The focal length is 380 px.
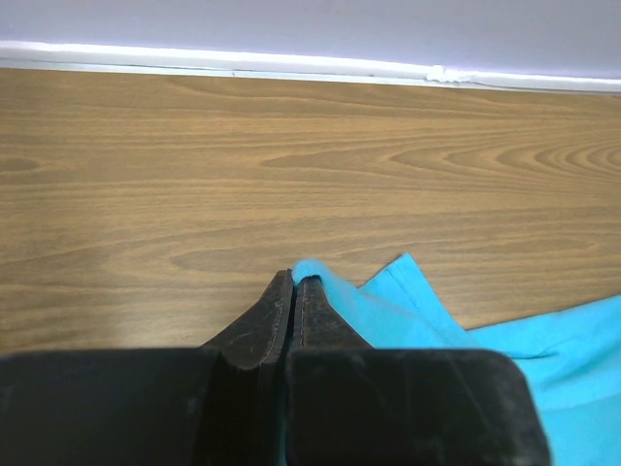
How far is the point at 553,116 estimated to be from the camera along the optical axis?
0.326m

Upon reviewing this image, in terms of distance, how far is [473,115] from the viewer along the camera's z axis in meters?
0.313

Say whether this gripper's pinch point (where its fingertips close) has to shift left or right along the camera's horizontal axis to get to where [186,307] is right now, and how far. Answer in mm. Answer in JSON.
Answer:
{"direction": "left", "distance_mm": 75}

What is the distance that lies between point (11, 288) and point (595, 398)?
400 mm

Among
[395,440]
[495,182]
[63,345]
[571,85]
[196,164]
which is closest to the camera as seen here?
[395,440]

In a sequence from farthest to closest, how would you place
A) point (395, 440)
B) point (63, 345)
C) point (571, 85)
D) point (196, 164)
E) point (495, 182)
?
point (571, 85), point (495, 182), point (196, 164), point (63, 345), point (395, 440)

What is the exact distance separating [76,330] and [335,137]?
0.217 m

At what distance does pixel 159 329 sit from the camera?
0.238 metres

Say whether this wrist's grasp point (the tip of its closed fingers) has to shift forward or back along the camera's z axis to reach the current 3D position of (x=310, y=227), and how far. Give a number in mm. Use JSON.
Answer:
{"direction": "forward", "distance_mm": 119}

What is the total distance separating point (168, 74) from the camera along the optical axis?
27.9 centimetres

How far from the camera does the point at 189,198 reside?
260 millimetres

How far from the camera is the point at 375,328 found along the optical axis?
9.67 inches

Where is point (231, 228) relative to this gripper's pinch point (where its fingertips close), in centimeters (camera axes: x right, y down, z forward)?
(-5.0, -2.3, 11.0)

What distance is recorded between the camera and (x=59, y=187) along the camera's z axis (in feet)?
0.813

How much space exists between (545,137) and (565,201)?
5.7 cm

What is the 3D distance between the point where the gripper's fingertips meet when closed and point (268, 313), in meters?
0.051

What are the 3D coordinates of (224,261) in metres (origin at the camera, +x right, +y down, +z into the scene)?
(-0.059, 0.016, 0.254)

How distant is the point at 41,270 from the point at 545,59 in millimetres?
416

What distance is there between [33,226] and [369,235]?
0.222 m

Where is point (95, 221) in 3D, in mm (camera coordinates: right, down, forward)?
(-142, -11, 246)

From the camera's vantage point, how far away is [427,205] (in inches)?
11.31

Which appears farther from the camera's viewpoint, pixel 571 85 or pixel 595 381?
pixel 571 85

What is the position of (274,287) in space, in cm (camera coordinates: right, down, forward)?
(-1.3, 1.6, 12.2)

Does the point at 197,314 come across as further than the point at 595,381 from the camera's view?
No

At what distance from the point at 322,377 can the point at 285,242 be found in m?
0.232

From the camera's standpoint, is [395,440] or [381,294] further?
[381,294]

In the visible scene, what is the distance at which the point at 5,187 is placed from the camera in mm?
242
